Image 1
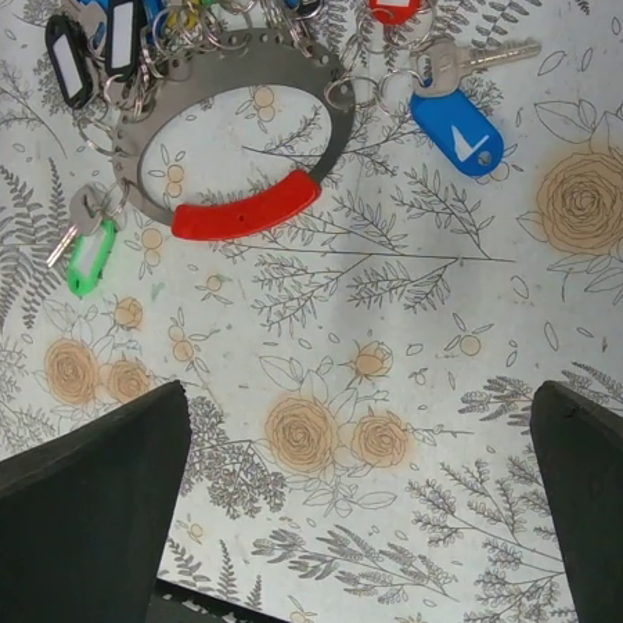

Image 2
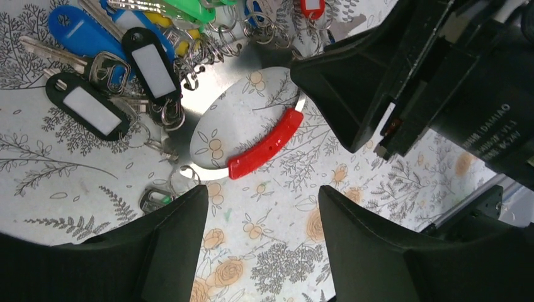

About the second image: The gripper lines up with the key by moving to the left.
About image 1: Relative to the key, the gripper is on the left.
